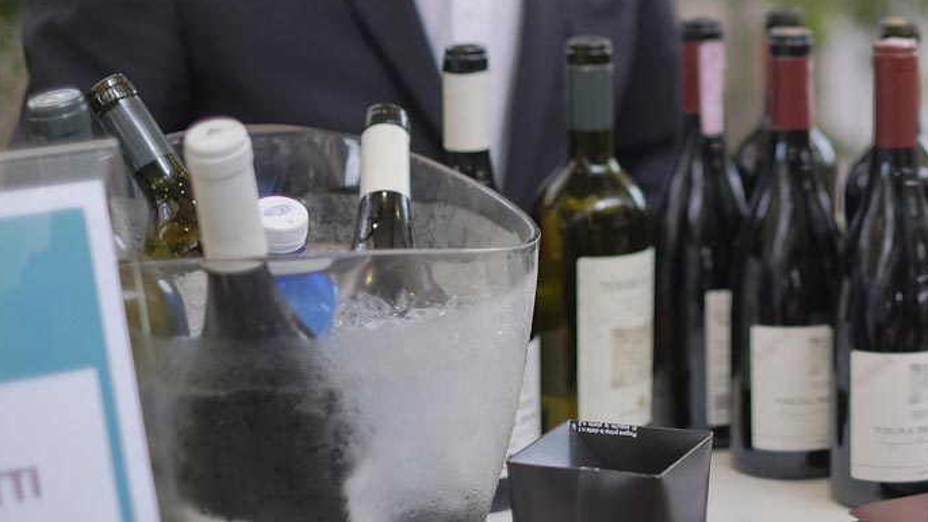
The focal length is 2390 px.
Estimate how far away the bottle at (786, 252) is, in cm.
161.5
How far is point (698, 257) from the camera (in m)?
1.640
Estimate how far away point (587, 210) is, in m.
1.528
